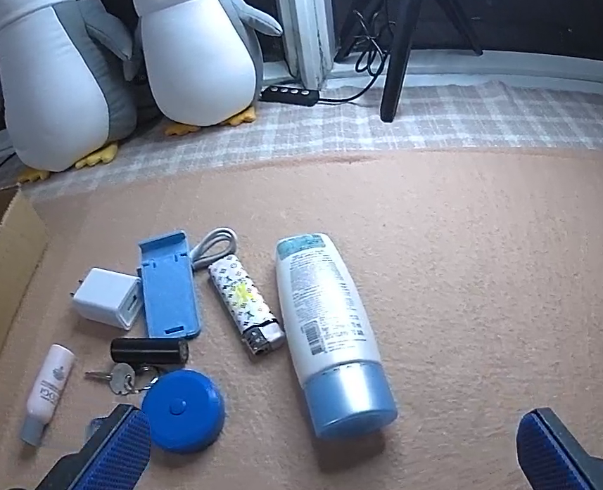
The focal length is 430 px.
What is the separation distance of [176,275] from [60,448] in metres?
0.141

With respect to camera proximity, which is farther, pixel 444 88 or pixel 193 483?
pixel 444 88

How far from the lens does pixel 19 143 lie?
1.430 feet

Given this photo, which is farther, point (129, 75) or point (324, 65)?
point (324, 65)

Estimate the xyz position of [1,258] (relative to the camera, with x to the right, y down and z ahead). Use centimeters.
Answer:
(-24.4, 0.5, 29.3)

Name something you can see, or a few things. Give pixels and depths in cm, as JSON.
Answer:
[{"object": "blue stand", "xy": [167, 287], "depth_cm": 28.4}, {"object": "blue round tape measure", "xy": [183, 413], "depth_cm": 22.0}, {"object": "tripod", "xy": [402, 27], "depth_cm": 38.1}, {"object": "small tube", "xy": [48, 393], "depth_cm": 23.7}, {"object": "blue cap", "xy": [352, 400], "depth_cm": 19.7}, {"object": "white charger", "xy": [108, 298], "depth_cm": 27.6}]

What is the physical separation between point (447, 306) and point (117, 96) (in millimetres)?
407

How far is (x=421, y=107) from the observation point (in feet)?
1.443

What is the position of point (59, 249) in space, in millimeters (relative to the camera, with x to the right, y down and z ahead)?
(-225, 0, 360)

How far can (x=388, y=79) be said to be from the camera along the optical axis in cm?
40.8

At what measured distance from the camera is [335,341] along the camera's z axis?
0.724 ft

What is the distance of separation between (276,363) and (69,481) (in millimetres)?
182

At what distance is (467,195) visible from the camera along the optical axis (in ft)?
1.077

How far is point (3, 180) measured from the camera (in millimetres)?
503

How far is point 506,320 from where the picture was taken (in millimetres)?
244

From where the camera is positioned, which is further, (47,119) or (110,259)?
(47,119)

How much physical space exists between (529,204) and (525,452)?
0.268m

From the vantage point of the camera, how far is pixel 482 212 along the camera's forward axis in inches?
12.29
